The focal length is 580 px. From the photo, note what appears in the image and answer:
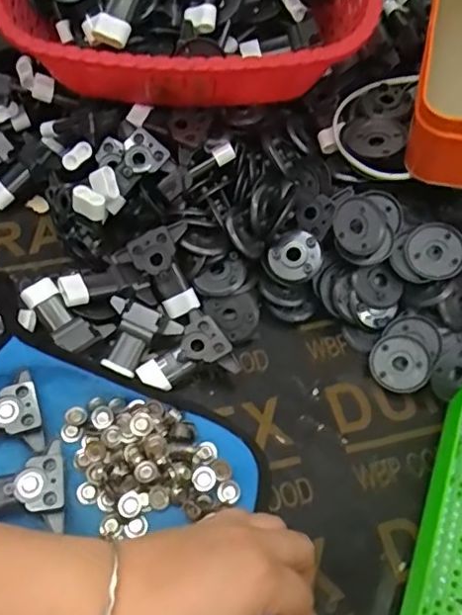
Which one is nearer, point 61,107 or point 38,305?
point 38,305

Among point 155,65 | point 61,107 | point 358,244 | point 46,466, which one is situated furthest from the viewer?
point 61,107

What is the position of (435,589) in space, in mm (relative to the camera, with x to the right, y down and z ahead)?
(122, 169, 356)

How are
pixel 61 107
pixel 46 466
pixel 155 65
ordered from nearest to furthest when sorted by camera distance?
pixel 46 466 < pixel 155 65 < pixel 61 107

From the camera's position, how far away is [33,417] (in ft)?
1.208

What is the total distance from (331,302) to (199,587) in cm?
23.9

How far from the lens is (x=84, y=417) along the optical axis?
1.296 feet

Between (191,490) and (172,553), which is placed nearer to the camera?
(172,553)

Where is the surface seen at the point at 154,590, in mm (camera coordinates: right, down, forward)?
(-37, 136, 277)

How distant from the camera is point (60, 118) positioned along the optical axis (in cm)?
48.6

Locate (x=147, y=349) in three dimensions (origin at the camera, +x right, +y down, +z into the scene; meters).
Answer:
(-0.061, 0.031, 0.422)

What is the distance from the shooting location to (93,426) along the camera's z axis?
0.390 metres

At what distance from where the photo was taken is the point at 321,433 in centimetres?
41.3

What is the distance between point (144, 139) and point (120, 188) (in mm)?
42

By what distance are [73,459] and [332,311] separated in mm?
217

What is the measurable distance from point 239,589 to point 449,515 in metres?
0.166

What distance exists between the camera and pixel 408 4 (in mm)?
529

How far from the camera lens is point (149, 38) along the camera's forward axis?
45.1cm

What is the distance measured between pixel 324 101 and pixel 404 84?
0.064m

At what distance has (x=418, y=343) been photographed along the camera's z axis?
1.442ft

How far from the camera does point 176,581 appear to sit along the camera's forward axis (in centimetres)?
28.1

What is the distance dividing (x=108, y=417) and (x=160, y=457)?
0.048 m

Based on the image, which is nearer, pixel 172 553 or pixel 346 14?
pixel 172 553
